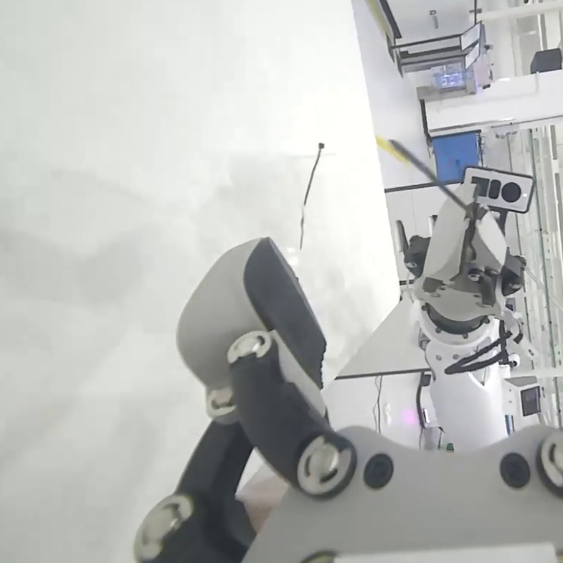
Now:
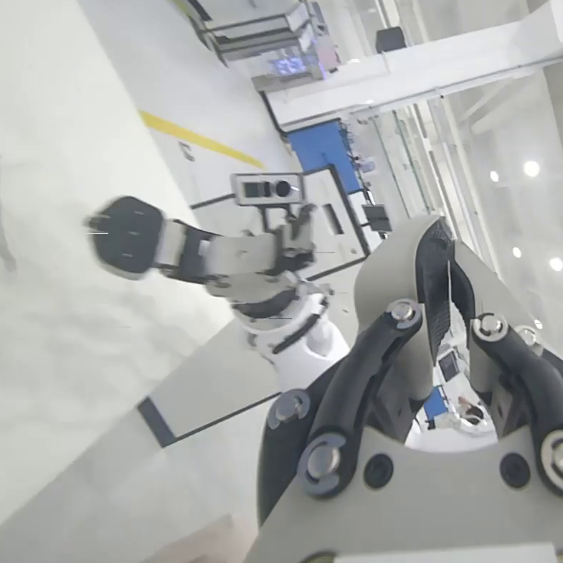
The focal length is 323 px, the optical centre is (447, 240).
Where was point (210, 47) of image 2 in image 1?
[395, 60]
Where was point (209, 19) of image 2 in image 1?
[399, 37]
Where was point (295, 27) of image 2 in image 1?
[465, 46]
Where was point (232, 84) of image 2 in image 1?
[403, 92]
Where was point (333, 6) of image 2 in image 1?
[497, 28]
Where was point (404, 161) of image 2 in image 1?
hidden
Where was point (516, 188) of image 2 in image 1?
out of view
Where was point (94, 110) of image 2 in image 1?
[346, 106]
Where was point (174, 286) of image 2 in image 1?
[369, 268]
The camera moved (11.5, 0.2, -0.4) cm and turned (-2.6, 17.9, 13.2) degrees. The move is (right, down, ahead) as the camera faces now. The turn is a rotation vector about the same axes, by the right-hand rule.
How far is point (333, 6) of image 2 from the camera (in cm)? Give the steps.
In image 1: (497, 28)
Lens distortion: small
With the camera's turn undone = (497, 28) rotated by (2.6, -17.9, -13.2) degrees = (341, 6)
Shift in x = 341 - 333 = 8 px, too small to triangulate
Depth by eye: about 443.4 cm
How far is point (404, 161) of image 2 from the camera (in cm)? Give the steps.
In image 1: hidden, so can't triangulate
Depth by eye: about 549.9 cm
